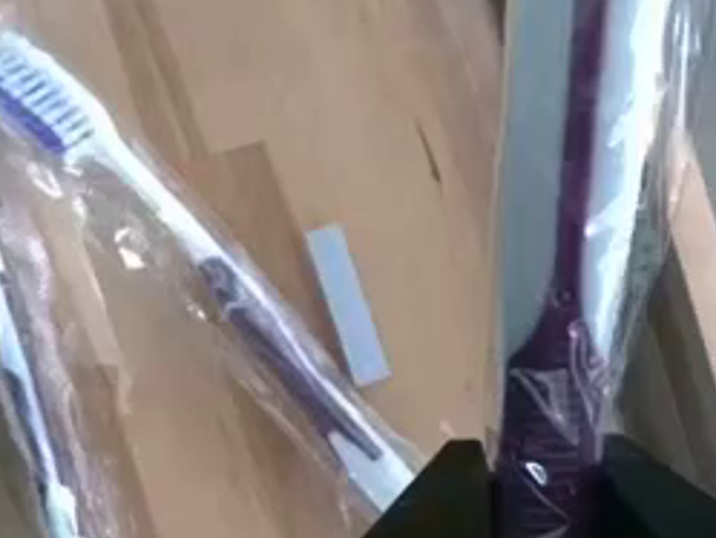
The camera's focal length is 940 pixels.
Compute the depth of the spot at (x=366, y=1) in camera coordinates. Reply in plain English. It's 0.232 meters away.
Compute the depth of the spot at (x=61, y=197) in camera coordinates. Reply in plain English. It's 0.209 meters away.
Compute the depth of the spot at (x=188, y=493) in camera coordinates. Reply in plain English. It's 0.211 meters away.
